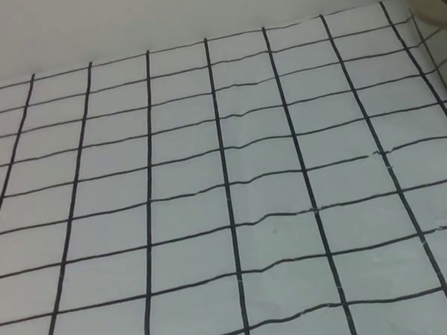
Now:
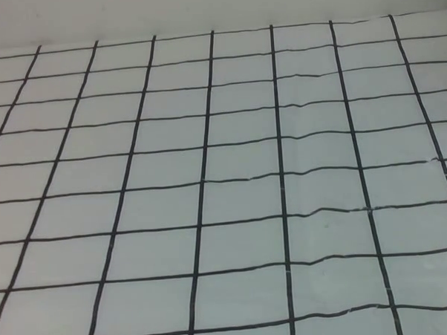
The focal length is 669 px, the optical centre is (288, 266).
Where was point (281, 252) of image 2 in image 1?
[232, 262]
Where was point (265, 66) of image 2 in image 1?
[202, 80]
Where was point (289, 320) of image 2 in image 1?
[244, 329]
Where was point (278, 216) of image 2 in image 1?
[227, 227]
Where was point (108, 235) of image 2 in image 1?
[57, 266]
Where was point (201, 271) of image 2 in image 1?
[154, 291]
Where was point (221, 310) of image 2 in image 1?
[176, 327]
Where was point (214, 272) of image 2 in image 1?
[167, 291]
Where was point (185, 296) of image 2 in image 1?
[139, 318]
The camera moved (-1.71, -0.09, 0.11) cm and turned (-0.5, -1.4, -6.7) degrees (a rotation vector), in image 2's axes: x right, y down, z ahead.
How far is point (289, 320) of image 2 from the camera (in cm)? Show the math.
In image 1: (244, 329)
Lens distortion: small
Corrected for the turn = (244, 329) rotated by (0.5, 1.4, 6.7) degrees = (254, 318)
Parallax in x = 254 - 289 = -35 px
Pixels from centre = 254 - 288 = -34 px
Depth = (focal length * move right - pixels from centre * move ahead) / parallax = (669 * (-1.71) - (-34) * 0.11) / (-35) = (-1143.99 - (-3.74)) / (-35) = -1140.25 / (-35) = 32.6 cm
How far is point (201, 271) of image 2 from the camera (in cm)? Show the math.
In image 1: (154, 291)
Lens distortion: small
Corrected for the turn = (154, 291) rotated by (0.5, 1.4, 6.7) degrees = (169, 270)
Parallax in x = 169 - 201 = -32 px
Pixels from centre = 169 - 288 = -119 px
Depth = (focal length * move right - pixels from centre * move ahead) / parallax = (669 * (-1.71) - (-119) * 0.11) / (-32) = (-1143.99 - (-13.09)) / (-32) = -1130.9 / (-32) = 35.3 cm
